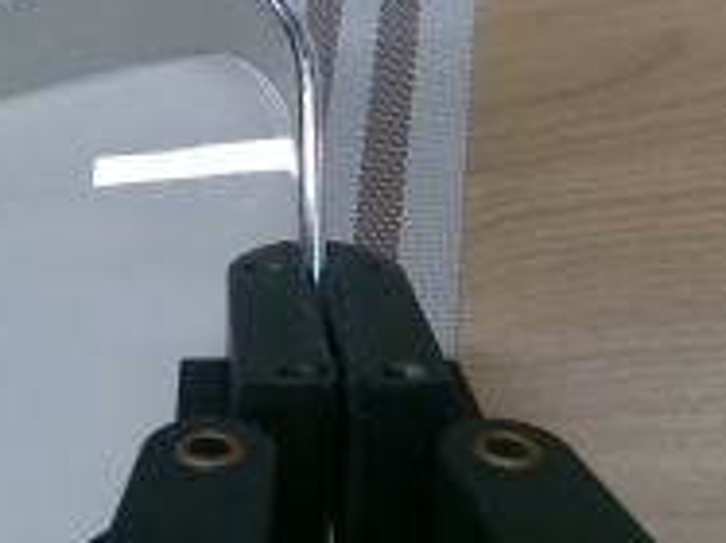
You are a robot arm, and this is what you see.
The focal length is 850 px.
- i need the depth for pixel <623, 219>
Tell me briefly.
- The depth of pixel <623, 219> is 18.5 cm.
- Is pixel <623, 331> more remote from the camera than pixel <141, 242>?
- Yes
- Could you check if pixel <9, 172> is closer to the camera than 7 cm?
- No
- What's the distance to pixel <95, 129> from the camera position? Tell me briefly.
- Pixel <95, 129> lies at roughly 15.4 cm from the camera.
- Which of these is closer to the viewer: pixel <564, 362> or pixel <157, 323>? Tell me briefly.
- Weighing pixel <564, 362> against pixel <157, 323> for camera distance, the nearer is pixel <157, 323>.
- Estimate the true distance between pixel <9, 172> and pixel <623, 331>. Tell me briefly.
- The direct distance between pixel <9, 172> and pixel <623, 331> works out to 12.4 cm.
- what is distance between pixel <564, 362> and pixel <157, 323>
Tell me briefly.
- A string stretched from pixel <564, 362> to pixel <157, 323> would measure 8.6 cm.
